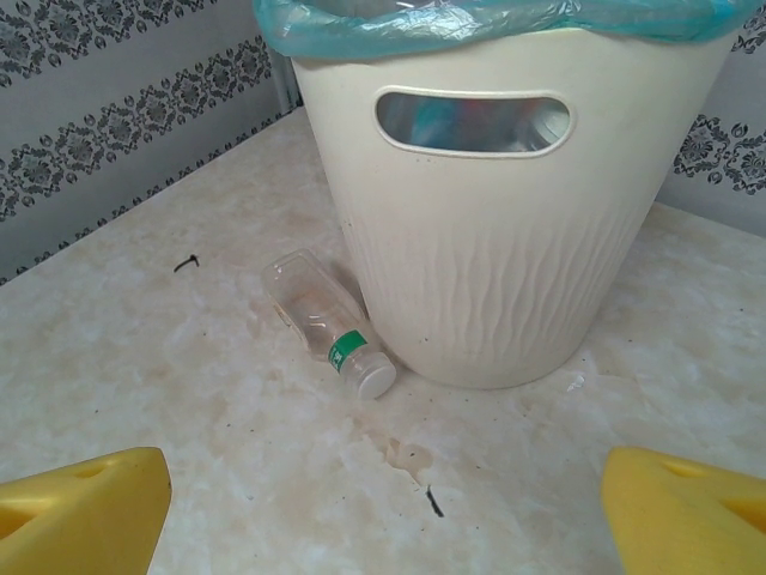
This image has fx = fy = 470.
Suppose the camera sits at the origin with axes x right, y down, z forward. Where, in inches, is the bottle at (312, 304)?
-2.6, 0.4, 17.1
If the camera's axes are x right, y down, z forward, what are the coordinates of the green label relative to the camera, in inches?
-1.0, 1.6, 15.7
